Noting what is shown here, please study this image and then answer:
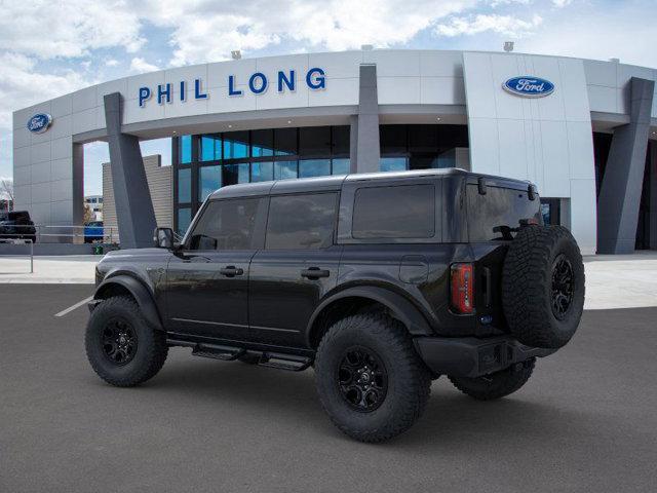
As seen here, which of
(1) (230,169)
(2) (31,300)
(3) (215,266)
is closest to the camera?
(3) (215,266)

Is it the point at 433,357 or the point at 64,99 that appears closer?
the point at 433,357

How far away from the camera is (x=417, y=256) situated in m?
4.06

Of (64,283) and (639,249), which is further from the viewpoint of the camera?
(639,249)

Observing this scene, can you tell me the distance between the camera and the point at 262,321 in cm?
489

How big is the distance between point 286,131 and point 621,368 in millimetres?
26967

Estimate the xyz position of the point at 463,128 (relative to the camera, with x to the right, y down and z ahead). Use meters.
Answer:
(6.95, -6.06, 30.25)

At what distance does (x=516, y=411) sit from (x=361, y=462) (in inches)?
69.6

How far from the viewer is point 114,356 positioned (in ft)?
19.0

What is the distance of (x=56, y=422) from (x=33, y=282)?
43.2ft

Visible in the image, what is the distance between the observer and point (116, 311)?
227 inches

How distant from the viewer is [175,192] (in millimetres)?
35969

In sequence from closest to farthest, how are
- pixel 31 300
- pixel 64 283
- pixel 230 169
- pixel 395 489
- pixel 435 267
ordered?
pixel 395 489, pixel 435 267, pixel 31 300, pixel 64 283, pixel 230 169

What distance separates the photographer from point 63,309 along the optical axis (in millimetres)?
11000

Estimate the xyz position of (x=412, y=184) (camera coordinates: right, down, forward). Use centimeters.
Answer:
(62, -46, 434)

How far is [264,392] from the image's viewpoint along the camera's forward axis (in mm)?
5535

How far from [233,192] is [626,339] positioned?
591 centimetres

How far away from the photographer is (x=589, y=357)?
22.7 ft

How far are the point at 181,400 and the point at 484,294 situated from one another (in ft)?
9.42

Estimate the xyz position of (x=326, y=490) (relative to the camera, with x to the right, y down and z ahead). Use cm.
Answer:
(-1, 138, 332)

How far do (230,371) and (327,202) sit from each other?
2.62m

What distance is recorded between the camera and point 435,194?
421cm

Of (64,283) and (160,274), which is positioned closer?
(160,274)
